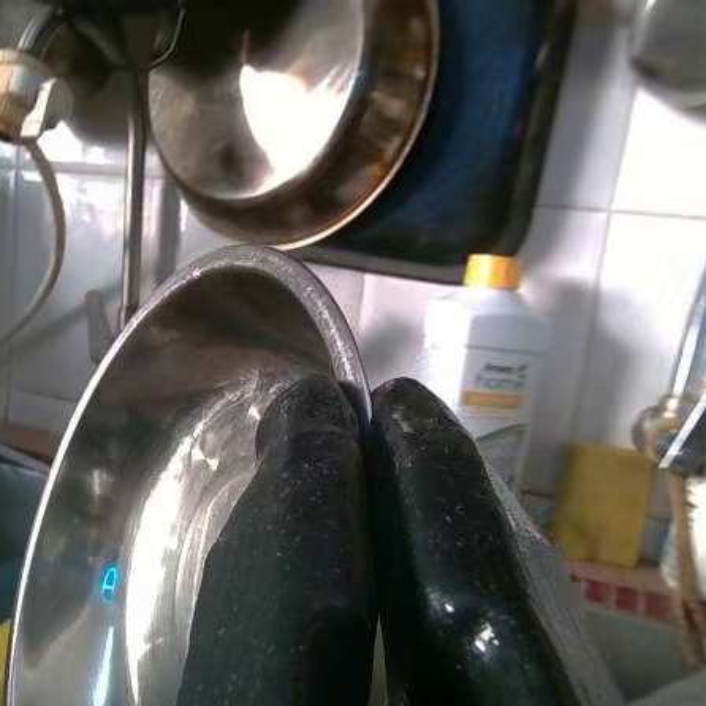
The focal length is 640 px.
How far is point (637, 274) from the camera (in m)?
0.490
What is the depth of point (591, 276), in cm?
50.0
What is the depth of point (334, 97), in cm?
44.7
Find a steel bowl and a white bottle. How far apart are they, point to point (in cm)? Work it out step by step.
Steel bowl: at (290, 106), depth ≈ 47.1 cm
White bottle: at (486, 339), depth ≈ 43.7 cm
Offset in the image plane ≈ 22.0 cm
Depth offset = 47.1 - 43.7 = 3.4 cm
Distance = sqrt(offset in the image plane^2 + depth offset^2) = sqrt(22.0^2 + 3.4^2) = 22.3 cm
